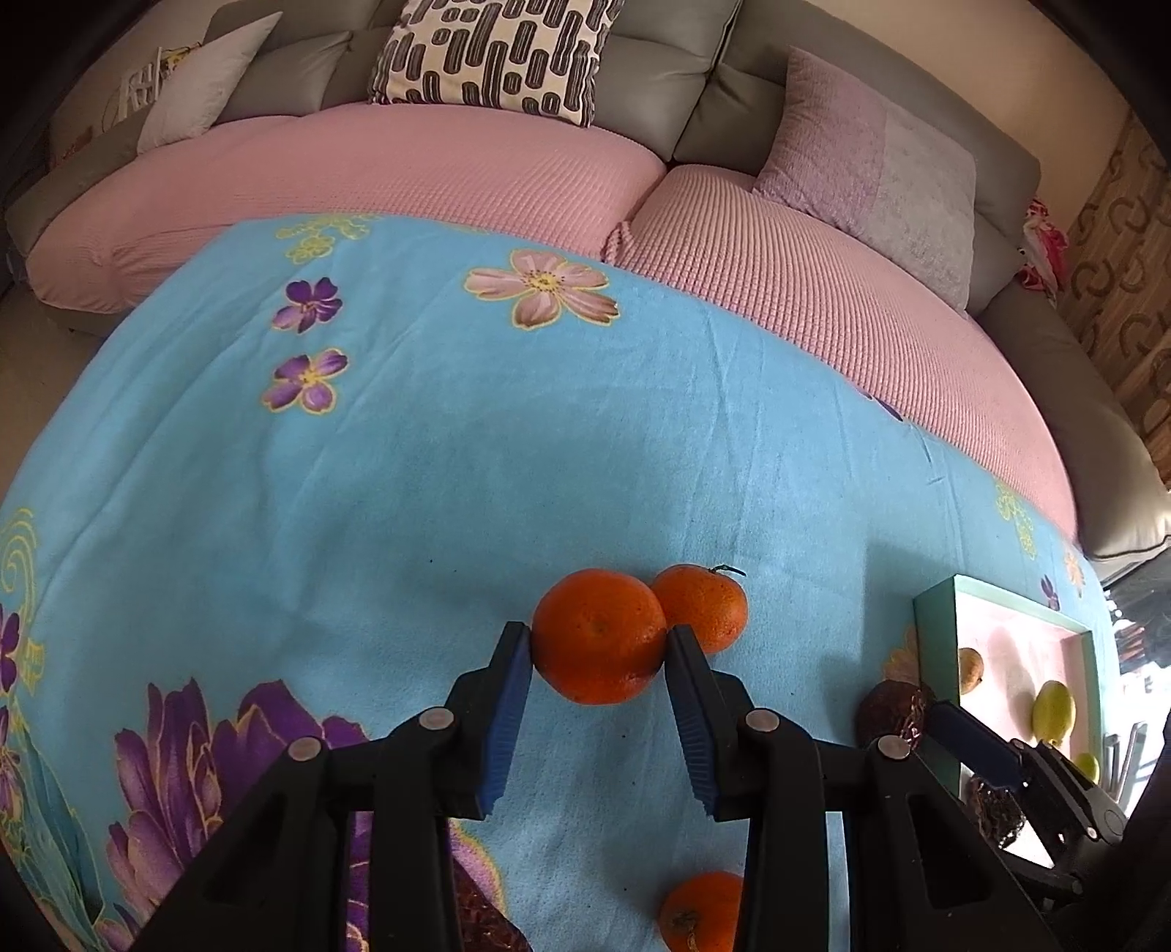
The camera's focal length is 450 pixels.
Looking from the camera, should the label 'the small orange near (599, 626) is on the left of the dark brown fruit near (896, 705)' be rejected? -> No.
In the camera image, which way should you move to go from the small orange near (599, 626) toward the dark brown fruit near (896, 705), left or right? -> Right.
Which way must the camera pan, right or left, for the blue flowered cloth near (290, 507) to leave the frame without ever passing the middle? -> Right.
